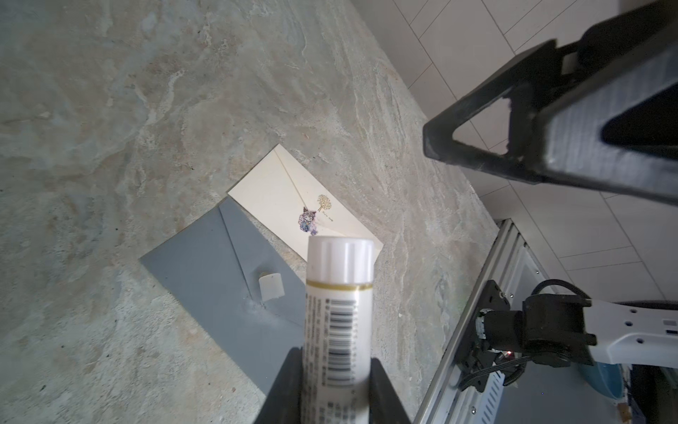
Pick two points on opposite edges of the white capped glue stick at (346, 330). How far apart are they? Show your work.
True span ≈ 2.3 cm
Opposite edges: (304, 329), (371, 331)
Apparent span = √((371 − 304)² + (331 − 329)²) = 67 px
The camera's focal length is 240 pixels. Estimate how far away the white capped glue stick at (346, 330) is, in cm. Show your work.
Distance = focal length × true span ÷ apparent span = 240 × 2.3 ÷ 67 = 8.2 cm
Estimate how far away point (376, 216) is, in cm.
40.6
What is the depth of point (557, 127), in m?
0.07
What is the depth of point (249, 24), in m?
0.39
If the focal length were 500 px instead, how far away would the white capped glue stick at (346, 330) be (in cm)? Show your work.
Distance = focal length × true span ÷ apparent span = 500 × 2.3 ÷ 67 = 17.2 cm
